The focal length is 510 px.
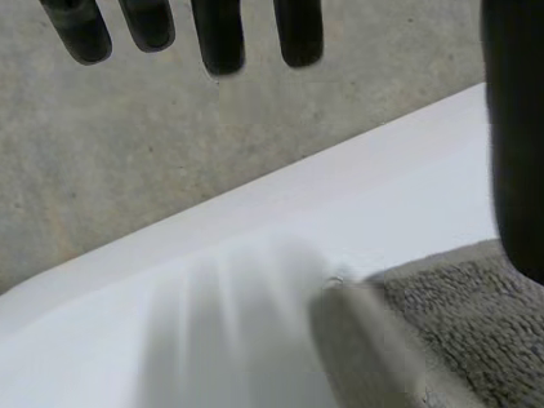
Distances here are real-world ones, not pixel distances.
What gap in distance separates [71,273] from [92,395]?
23.4 cm

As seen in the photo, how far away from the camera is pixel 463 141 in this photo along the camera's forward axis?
0.372m

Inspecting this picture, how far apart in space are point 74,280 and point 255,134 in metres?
0.210

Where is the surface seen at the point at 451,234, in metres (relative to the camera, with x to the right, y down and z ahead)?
(0.092, 0.015, 0.253)

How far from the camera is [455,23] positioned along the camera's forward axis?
503mm

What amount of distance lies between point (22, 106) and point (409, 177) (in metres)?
0.347

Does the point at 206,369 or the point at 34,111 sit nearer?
the point at 206,369

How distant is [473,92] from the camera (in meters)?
0.492

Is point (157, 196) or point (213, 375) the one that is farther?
point (157, 196)

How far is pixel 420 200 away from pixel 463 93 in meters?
0.250

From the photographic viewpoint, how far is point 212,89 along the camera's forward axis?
485 mm

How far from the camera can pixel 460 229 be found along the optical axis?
25.4cm

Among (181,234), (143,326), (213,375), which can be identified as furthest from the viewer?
(181,234)

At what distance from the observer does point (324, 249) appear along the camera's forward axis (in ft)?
0.968

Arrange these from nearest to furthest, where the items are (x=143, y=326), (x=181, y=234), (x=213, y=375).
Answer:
(x=213, y=375)
(x=143, y=326)
(x=181, y=234)

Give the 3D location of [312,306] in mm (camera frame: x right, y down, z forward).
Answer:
(19, 48, 238)

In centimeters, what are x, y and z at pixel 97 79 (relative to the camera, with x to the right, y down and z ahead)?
(-15.9, -11.4, 46.8)

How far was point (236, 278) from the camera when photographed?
0.305 metres

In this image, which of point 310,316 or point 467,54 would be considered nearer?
point 310,316

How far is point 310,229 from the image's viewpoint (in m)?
0.330

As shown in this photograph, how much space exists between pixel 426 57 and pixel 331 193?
0.723 ft

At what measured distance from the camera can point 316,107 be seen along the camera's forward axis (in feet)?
1.651

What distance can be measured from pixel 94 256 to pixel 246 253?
0.208 meters
